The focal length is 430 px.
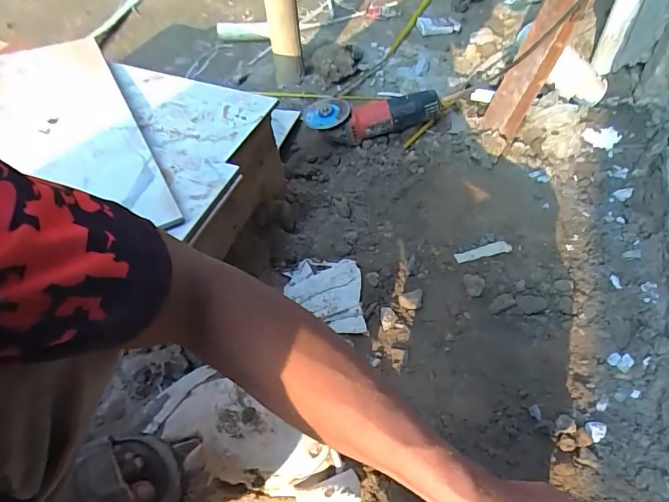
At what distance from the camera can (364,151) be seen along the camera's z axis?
0.877m

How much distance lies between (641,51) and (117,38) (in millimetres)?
1303

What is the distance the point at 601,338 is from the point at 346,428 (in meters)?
0.494

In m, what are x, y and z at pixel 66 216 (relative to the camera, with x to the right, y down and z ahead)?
(-0.130, -0.017, 0.227)

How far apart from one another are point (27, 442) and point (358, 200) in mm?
612

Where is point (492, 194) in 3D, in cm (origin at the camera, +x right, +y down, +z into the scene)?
(30.9, -10.9, 81.5)

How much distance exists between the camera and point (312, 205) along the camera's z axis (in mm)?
772

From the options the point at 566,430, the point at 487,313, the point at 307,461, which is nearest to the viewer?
the point at 307,461

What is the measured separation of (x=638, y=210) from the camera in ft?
2.447

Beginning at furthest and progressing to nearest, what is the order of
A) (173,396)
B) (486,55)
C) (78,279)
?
1. (486,55)
2. (173,396)
3. (78,279)

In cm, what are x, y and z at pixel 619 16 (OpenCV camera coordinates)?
(62.3, -51.3, 89.1)

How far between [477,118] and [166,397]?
2.572ft

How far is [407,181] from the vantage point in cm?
83.5

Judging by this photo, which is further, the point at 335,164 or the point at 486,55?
the point at 486,55

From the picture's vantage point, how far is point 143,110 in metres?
0.639

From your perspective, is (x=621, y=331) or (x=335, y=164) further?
(x=335, y=164)

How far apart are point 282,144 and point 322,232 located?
0.273 m

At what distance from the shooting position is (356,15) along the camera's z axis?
1264 mm

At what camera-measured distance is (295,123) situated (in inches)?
35.73

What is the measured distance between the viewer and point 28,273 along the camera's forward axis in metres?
0.204

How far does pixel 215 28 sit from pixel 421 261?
87.7cm

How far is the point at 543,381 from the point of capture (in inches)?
22.50
